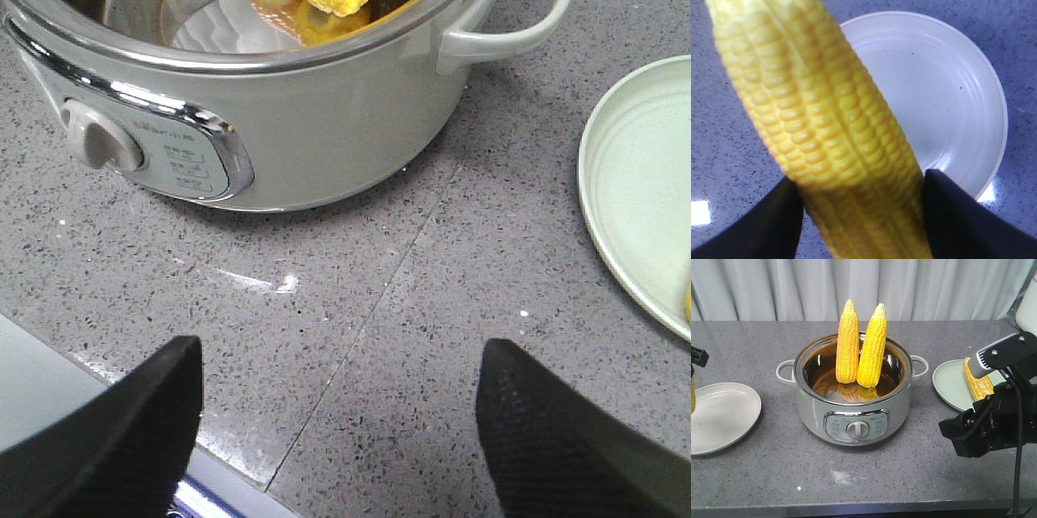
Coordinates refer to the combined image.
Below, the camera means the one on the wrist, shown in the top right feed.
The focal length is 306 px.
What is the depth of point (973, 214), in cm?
8.5
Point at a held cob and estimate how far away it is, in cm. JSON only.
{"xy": [813, 103], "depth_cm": 9.1}
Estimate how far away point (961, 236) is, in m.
0.082
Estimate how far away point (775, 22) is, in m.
0.085
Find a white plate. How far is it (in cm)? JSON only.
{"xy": [950, 103], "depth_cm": 28.4}
